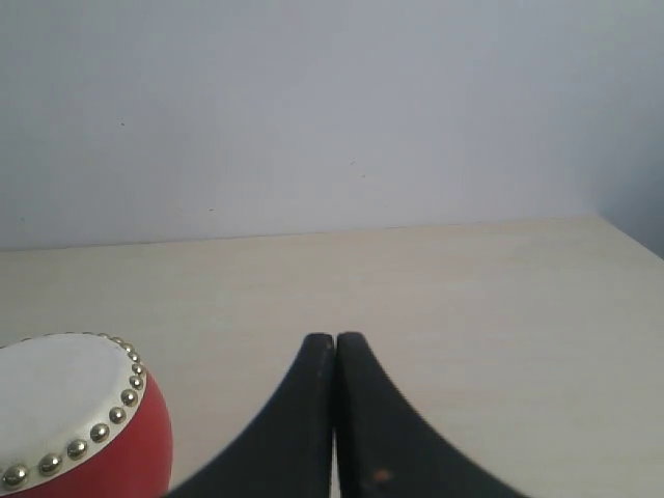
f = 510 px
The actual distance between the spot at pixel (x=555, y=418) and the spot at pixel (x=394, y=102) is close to 399 millimeters.
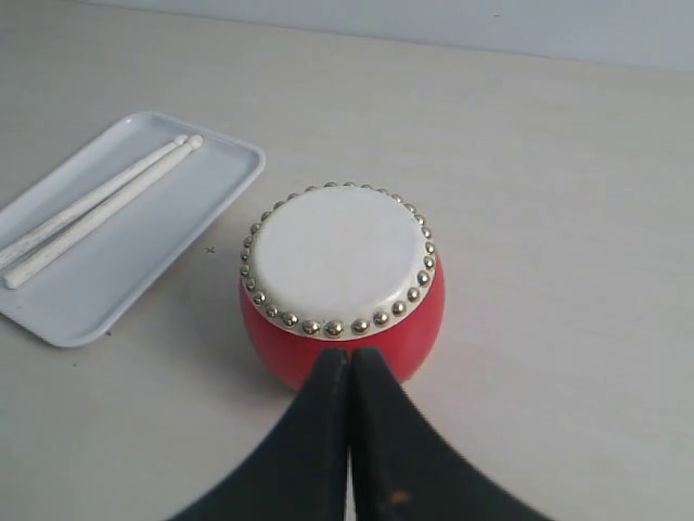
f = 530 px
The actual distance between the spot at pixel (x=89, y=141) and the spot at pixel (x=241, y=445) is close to 395 millimeters.
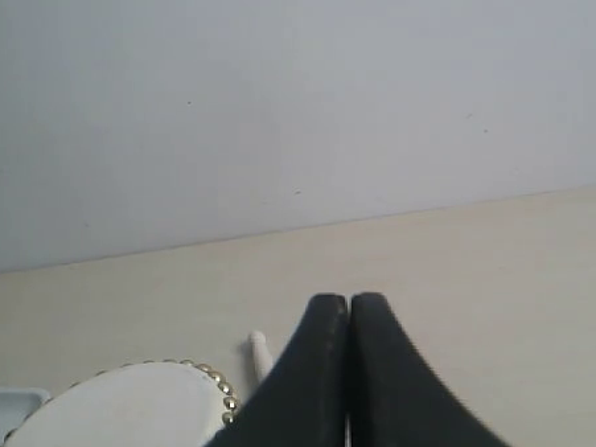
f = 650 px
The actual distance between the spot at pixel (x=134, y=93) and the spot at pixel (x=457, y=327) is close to 405 millimeters.
